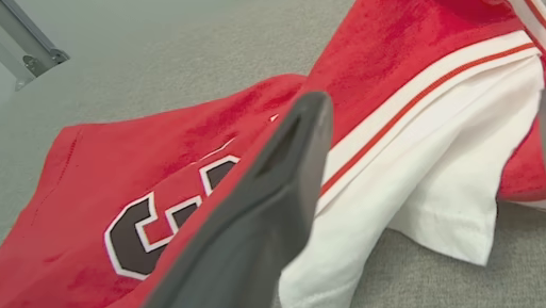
Of the two, the spot at (x=472, y=43) and the spot at (x=5, y=210), which one is farther back?
Options: the spot at (x=472, y=43) | the spot at (x=5, y=210)
-> the spot at (x=5, y=210)
Looking at this photo, what's the depth of the spot at (x=271, y=33)?
Options: 25 cm | 7 cm | 13 cm | 46 cm
-> 46 cm
Please report the distance between the lens and the spot at (x=295, y=229).
Options: 9 cm | 4 cm
-> 9 cm
